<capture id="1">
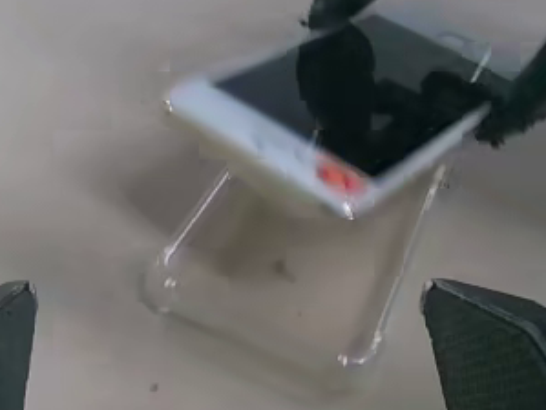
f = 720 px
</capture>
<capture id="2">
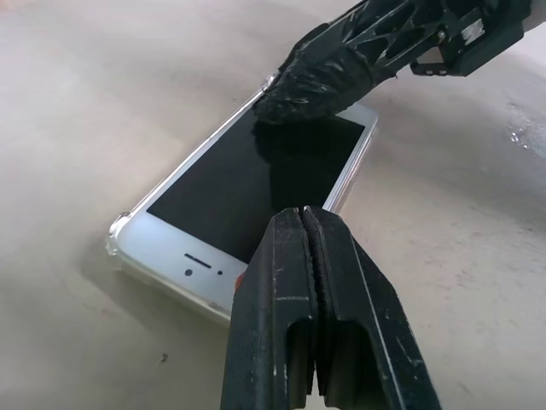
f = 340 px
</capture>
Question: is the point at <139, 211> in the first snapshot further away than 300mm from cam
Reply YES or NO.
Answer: NO

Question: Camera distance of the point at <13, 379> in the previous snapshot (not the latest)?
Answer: 87mm

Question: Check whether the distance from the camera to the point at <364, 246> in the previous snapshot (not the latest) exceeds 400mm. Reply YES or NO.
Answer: NO

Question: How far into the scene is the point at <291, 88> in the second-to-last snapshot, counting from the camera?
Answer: 196mm

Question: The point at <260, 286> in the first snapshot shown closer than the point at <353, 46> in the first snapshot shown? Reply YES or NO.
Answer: YES

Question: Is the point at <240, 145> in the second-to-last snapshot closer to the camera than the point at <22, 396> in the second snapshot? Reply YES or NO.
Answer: NO

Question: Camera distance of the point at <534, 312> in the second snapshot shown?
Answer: 119mm

